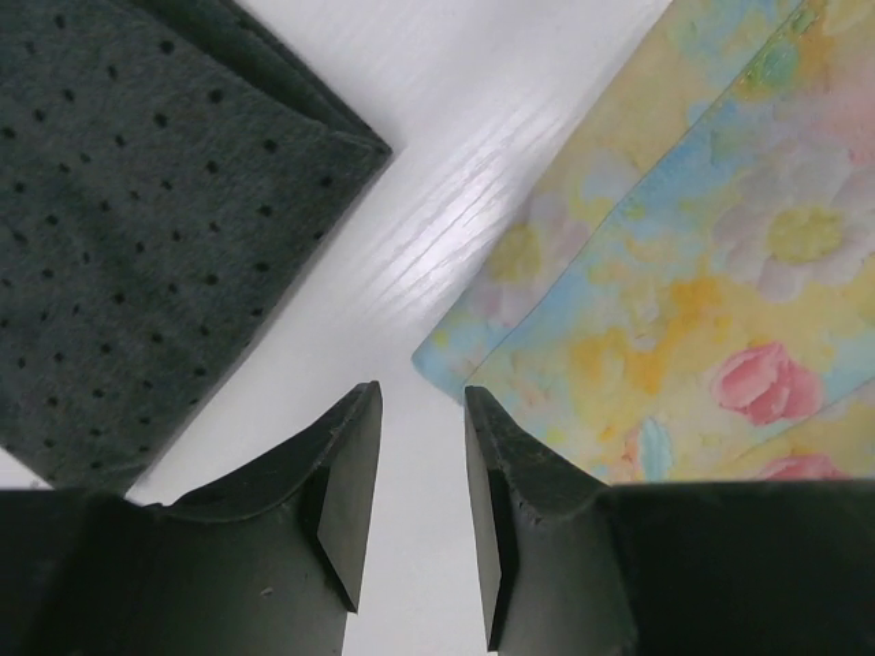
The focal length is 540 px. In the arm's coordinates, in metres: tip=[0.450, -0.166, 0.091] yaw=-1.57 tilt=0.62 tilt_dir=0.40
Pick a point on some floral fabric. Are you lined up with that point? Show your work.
Floral fabric: pixel (670, 315)
Going straight down, the gripper lands at: (467, 330)
Error right in the picture ≈ 0.072 m
Error up in the picture ≈ 0.009 m
Picture right, in the arm's axes = (cos(yaw), sin(yaw)) = (cos(-1.57), sin(-1.57)) = (0.001, -1.000)
Picture up, in the arm's axes = (-sin(yaw), cos(yaw)) = (1.000, 0.001)
Move = error right × picture right + error up × picture up = 0.072 × (0.001, -1.000) + 0.009 × (1.000, 0.001) = (0.009, -0.072) m
Goal = tip + move = (0.450, -0.166) + (0.009, -0.072) = (0.459, -0.238) m
Length of the move = √(0.009² + (-0.072)²) = 0.073 m
Lined up (within 0.02 m)? 0.073 ≥ 0.02, so no
